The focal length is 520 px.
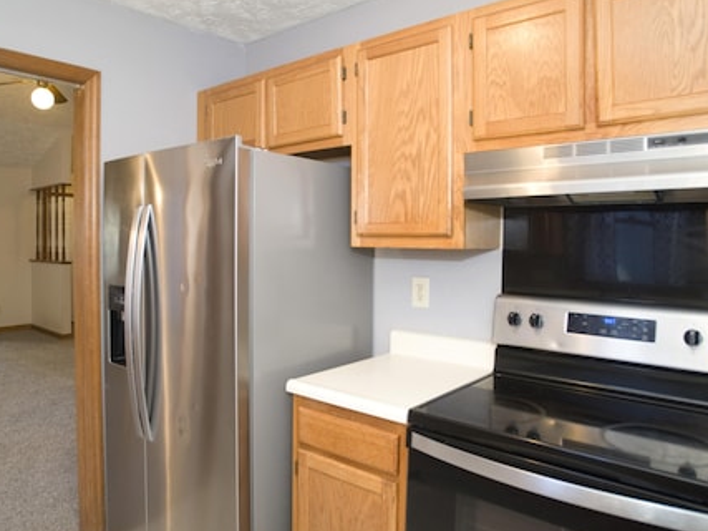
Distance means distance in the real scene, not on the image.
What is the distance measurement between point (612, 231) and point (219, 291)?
1326 millimetres

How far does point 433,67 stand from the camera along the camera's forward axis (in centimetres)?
180

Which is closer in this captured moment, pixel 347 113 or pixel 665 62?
pixel 665 62

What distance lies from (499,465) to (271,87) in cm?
178

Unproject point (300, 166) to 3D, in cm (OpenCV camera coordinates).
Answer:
(-20, -37, 194)

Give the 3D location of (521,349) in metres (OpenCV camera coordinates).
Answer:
(0.59, 0.30, 1.89)

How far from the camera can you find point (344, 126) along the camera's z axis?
6.72 feet

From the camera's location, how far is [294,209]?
1921 mm

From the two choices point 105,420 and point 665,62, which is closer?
point 665,62

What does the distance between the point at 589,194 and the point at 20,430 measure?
410 cm

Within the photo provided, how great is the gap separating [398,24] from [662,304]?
5.07ft

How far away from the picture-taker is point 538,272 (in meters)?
1.91

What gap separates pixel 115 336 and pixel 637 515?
1954 millimetres

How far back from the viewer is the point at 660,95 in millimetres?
1428

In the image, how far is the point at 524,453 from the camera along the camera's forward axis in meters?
1.30

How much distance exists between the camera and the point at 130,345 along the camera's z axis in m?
2.01

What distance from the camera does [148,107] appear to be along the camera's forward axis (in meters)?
2.47

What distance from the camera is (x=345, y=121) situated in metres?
2.04

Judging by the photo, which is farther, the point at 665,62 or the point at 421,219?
the point at 421,219

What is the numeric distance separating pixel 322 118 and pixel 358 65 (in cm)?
25

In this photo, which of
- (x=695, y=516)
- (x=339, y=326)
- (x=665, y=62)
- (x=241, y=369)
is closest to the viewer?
(x=695, y=516)

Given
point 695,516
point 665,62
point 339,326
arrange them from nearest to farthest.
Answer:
1. point 695,516
2. point 665,62
3. point 339,326

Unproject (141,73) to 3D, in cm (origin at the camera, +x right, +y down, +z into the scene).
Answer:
(-103, -92, 245)
